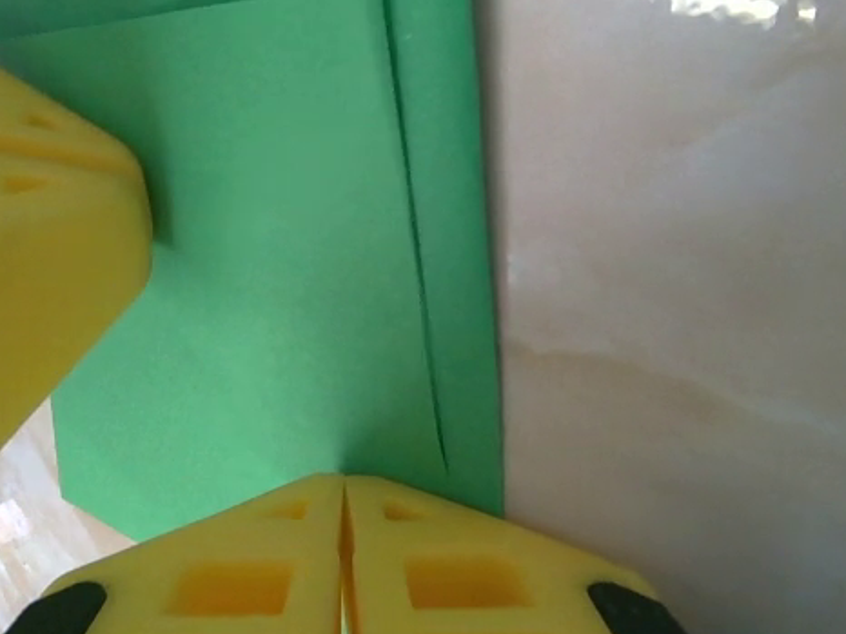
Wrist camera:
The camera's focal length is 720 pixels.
Is my end effector aligned on the paper near 258,247 inside 0.021 meters?
Answer:
No
